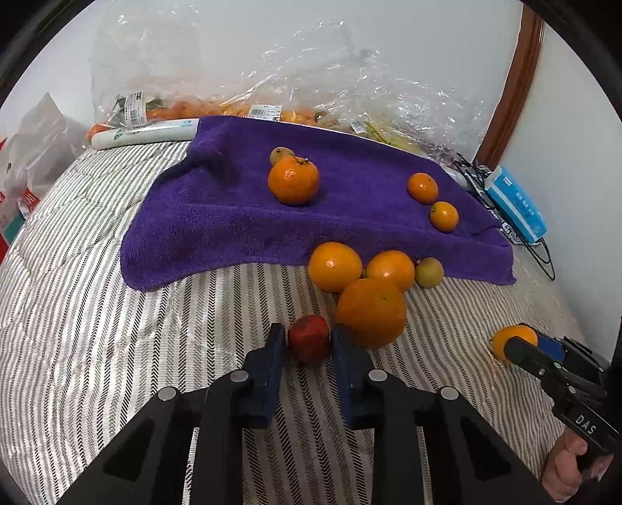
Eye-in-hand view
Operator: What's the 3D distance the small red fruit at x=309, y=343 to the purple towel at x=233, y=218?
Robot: ~8.1 centimeters
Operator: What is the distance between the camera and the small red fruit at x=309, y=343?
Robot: ~11.2 centimeters
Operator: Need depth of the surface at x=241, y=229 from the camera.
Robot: ~13.6 centimeters
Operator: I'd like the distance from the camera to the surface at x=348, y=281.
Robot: ~14.0 centimeters
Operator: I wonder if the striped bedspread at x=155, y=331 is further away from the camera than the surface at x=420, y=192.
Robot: no
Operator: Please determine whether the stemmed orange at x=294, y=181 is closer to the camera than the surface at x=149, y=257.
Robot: no
